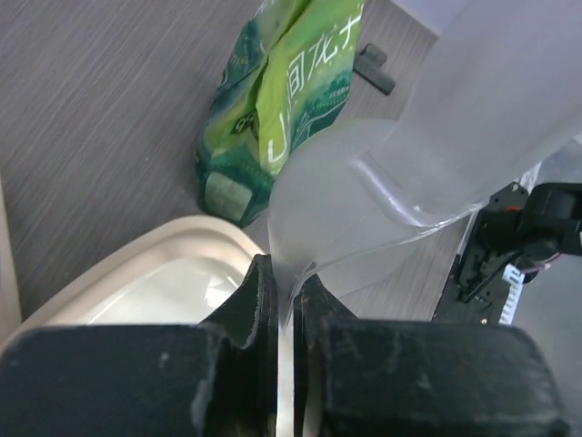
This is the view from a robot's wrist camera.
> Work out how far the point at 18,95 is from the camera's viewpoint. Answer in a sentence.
That's 397mm.
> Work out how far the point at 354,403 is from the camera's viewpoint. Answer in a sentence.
That's 31mm.
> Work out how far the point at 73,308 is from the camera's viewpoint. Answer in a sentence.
That's 266mm.
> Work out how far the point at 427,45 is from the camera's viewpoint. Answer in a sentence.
That's 572mm.
